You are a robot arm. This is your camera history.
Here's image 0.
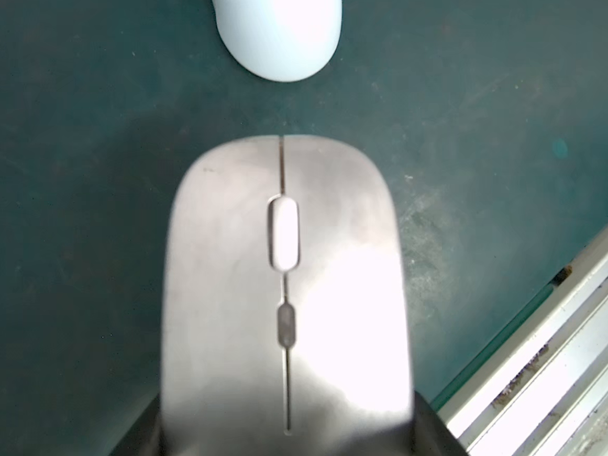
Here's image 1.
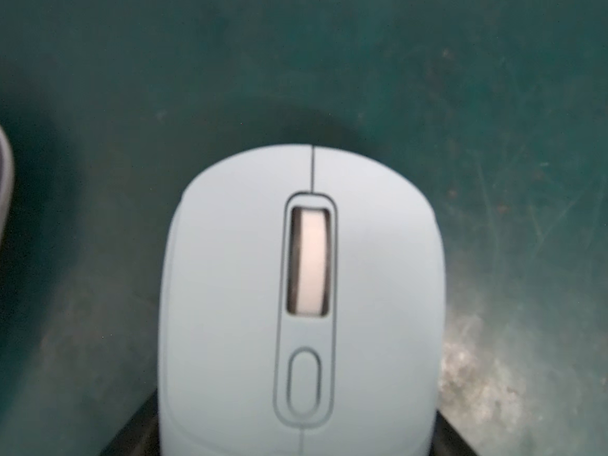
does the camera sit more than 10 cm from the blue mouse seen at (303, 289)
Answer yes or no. no
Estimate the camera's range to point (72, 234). 8.9 cm
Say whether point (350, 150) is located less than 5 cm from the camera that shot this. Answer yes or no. no
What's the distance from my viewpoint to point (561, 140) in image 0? 21.0 cm
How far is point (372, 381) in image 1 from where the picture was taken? 6.7 cm
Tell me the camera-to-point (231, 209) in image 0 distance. 8.2 cm
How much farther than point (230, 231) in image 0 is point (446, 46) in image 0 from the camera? 10.9 cm
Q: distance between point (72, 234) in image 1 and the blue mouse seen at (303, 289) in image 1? 6.6 cm
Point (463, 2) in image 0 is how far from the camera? 19.3 cm
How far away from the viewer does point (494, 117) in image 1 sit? 9.1 cm
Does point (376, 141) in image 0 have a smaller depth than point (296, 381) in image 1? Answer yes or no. no
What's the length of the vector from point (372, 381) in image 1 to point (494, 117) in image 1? 6.8 cm
